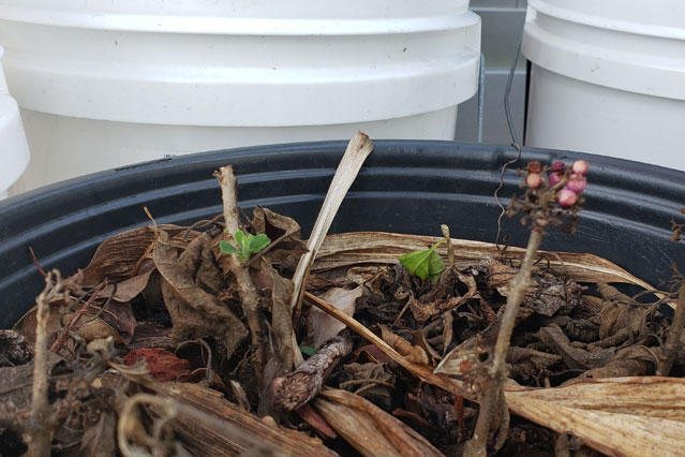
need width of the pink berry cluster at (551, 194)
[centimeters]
2 centimeters.
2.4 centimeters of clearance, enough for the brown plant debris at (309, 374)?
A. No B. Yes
B
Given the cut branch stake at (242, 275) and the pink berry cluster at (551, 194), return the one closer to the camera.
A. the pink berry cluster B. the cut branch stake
A
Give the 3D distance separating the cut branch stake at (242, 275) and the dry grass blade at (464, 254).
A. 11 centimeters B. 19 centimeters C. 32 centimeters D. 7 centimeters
A
